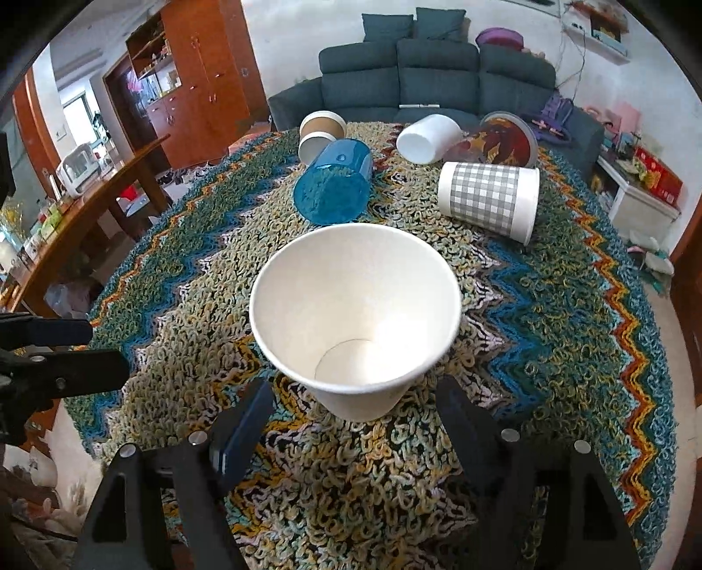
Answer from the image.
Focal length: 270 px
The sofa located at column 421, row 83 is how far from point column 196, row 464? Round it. 205 cm
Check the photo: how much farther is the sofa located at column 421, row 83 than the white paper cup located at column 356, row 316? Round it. 117 cm
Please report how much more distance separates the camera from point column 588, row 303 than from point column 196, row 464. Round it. 10 cm
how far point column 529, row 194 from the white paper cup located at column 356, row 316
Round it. 16 cm
